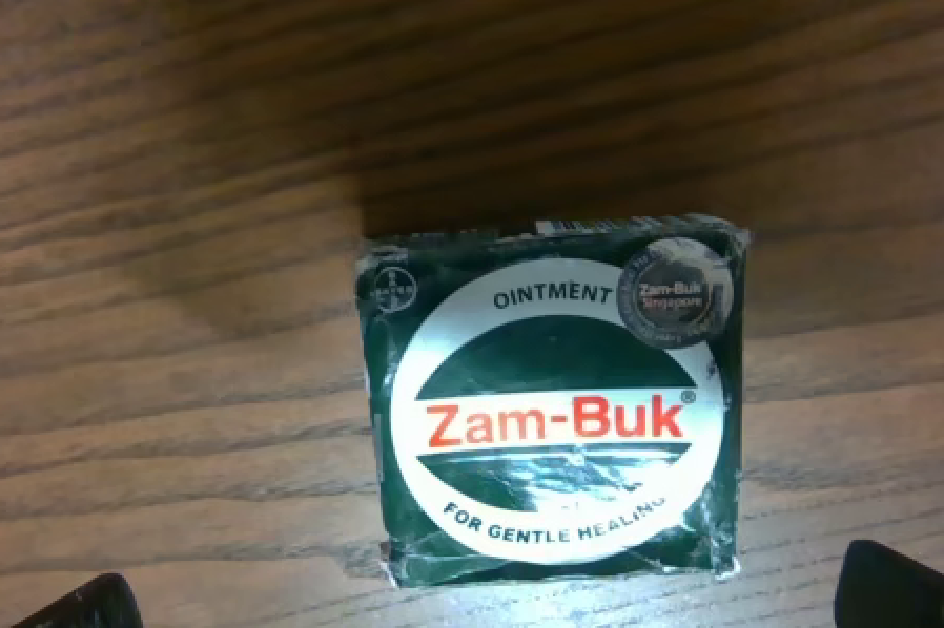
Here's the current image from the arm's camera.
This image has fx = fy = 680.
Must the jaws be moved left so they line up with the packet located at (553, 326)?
No
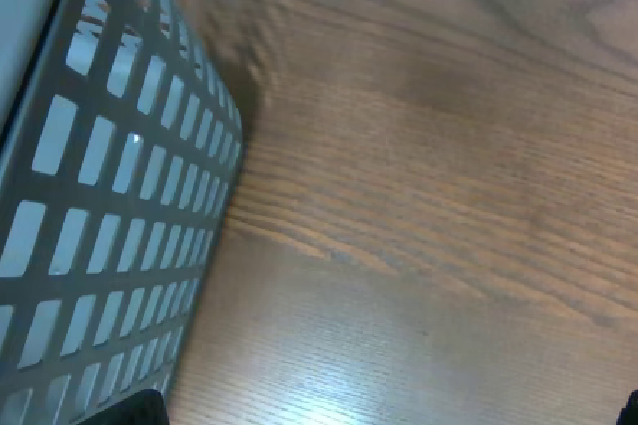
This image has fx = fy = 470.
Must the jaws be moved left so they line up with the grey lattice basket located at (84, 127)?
Yes
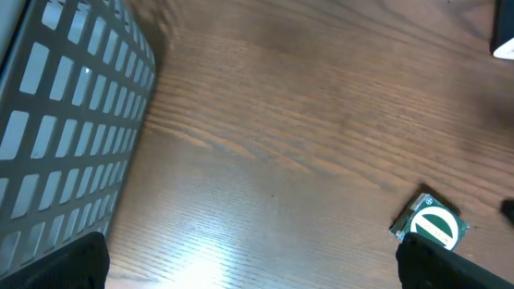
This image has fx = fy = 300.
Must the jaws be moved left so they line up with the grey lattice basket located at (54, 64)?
Yes
